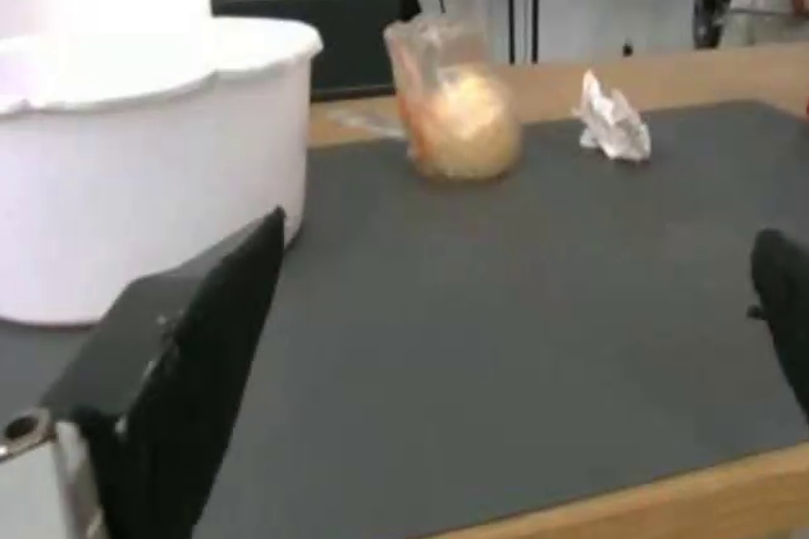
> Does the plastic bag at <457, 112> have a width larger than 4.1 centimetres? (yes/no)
Yes.
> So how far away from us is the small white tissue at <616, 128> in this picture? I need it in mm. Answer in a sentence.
From the lens, the small white tissue at <616, 128> is about 484 millimetres away.
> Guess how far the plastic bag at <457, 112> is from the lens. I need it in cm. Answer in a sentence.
Along the camera's viewing axis, the plastic bag at <457, 112> is 44.5 centimetres out.
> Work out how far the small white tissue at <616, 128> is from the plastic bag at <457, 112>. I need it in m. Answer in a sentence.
A straight line from the small white tissue at <616, 128> to the plastic bag at <457, 112> would be 0.129 metres long.
